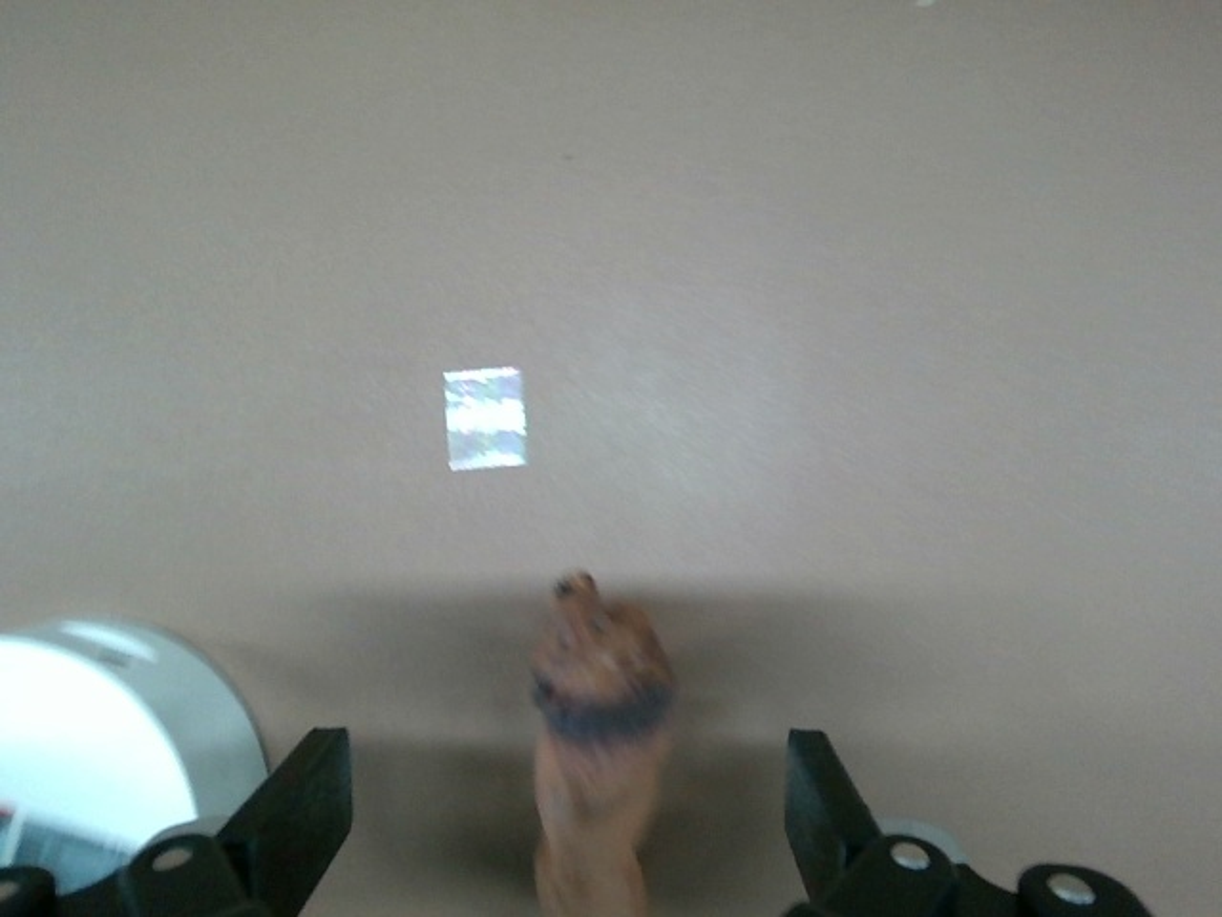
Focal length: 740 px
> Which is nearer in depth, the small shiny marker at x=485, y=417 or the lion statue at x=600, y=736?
The lion statue
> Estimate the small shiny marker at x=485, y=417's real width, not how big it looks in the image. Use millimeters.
25 millimeters
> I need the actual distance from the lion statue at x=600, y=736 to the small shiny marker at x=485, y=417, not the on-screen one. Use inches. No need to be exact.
4 inches
